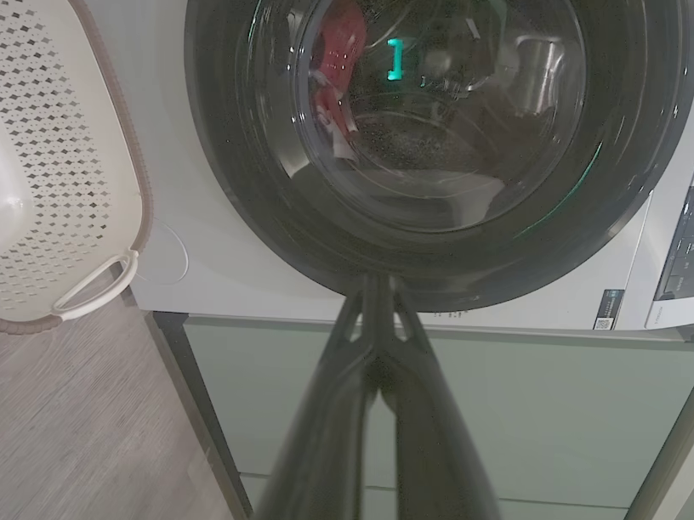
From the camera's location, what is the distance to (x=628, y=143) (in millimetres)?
394

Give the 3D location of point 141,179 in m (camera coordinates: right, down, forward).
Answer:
(-0.246, -0.097, 0.527)

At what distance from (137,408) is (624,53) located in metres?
0.869

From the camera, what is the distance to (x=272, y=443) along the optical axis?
85.1cm

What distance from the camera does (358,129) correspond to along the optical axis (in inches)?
22.01

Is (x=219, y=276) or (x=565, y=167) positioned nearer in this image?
(x=565, y=167)

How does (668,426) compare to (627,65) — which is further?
(668,426)

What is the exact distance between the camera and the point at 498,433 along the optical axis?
706 millimetres

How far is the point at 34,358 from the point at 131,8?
0.448 metres

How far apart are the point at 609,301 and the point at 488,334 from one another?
17.4 cm

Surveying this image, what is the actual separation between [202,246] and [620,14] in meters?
0.564

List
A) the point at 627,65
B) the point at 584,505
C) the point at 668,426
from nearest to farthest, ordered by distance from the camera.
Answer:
the point at 627,65 → the point at 668,426 → the point at 584,505

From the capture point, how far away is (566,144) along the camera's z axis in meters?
0.437

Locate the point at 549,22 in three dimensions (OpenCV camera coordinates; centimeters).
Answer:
(20.8, -24.5, 40.6)

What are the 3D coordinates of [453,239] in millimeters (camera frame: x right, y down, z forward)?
(133, -26, 509)

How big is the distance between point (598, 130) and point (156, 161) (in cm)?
52.8

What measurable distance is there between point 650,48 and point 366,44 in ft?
1.019

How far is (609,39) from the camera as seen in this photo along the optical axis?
371mm

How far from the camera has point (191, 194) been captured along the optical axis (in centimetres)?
57.5

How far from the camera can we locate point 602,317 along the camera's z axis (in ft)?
1.755

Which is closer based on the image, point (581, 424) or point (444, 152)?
point (444, 152)

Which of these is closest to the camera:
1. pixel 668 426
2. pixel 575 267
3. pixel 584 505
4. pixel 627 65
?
pixel 627 65

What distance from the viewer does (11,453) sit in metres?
0.533
